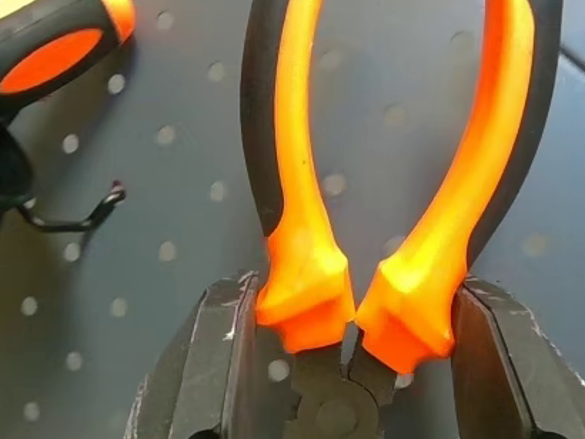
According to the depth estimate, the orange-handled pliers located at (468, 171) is 10.6 centimetres from the camera.
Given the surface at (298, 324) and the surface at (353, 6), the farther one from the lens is the surface at (353, 6).
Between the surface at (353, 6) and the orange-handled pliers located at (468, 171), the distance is 7.4 centimetres.
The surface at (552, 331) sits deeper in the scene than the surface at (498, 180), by 2.9 centimetres.
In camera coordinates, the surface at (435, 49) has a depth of 15.0 centimetres.
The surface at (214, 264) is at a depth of 16.6 centimetres.
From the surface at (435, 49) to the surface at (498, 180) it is 5.8 centimetres.
